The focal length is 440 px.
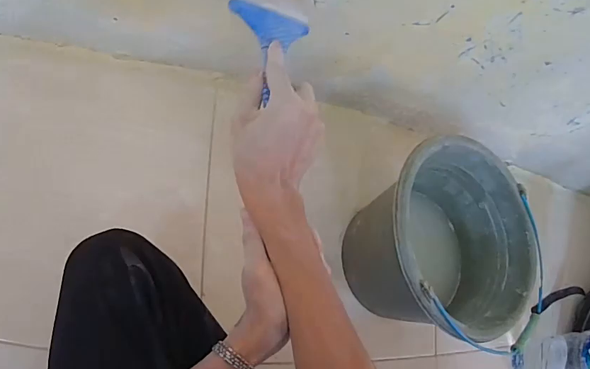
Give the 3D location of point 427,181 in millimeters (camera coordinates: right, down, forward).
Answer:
(202, -6, 648)

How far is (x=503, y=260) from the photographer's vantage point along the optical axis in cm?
60.8

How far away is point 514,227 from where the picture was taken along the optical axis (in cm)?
60.8

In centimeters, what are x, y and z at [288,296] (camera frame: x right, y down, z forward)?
(-0.5, 8.8, 33.7)

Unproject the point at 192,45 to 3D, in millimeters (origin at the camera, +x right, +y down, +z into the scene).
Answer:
(-141, -193, 573)

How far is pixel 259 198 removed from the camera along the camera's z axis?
0.349 m

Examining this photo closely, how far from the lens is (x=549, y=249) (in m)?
0.965

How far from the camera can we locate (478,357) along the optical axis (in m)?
0.719

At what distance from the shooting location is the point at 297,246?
339 millimetres

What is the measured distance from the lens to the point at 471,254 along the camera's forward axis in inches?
26.05

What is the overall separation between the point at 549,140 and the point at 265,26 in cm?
67.9

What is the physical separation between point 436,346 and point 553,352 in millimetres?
276

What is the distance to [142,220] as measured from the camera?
1.695 ft

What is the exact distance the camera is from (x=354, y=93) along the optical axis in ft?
2.244
